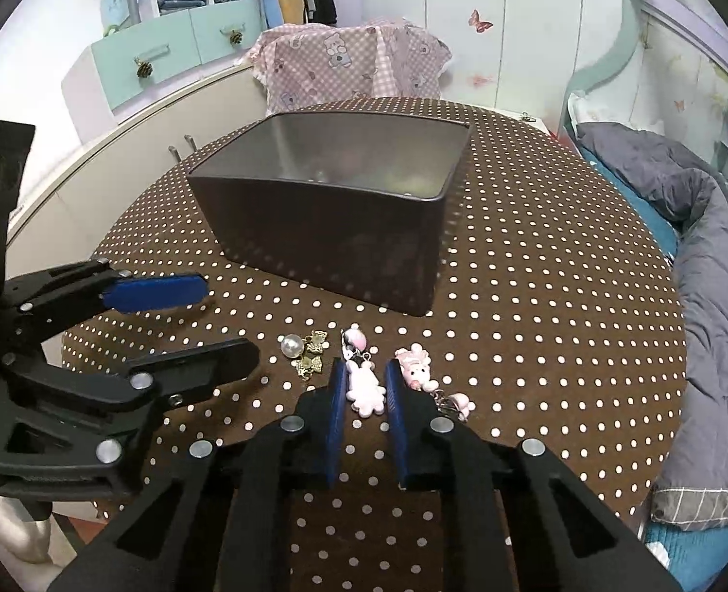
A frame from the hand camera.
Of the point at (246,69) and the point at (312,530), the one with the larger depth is the point at (246,69).
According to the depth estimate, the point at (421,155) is 17 cm from the camera.
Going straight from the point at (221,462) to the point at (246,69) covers 112 cm.
